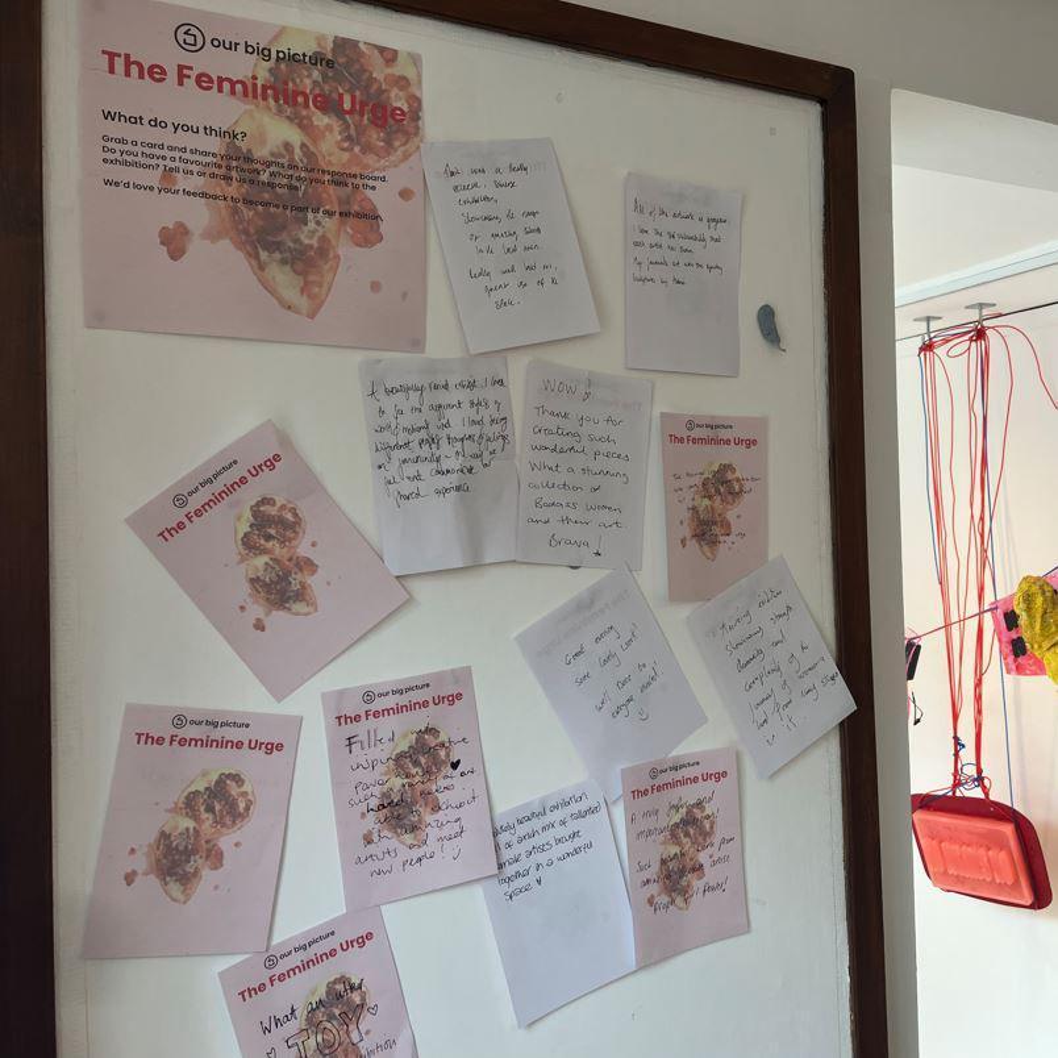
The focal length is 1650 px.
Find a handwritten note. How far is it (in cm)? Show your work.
Pixel: (558, 900)
Edges: (555, 1008), (561, 790)
Apparent span = sqrt((561 - 555)**2 + (1008 - 790)**2) = 218 px
True span ~ 14.7 cm
Depth = focal length * true span / apparent span = 1650 * 14.7 / 218 = 111.3 cm
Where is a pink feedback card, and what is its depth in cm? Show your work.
Pixel: (270, 559)
Edges: (191, 473), (346, 646)
Apparent span = sqrt((346 - 191)**2 + (646 - 473)**2) = 232 px
True span ~ 14.7 cm
Depth = focal length * true span / apparent span = 1650 * 14.7 / 232 = 104.5 cm
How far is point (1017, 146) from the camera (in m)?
1.46
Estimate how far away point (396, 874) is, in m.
1.06
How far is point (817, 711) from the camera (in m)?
1.23
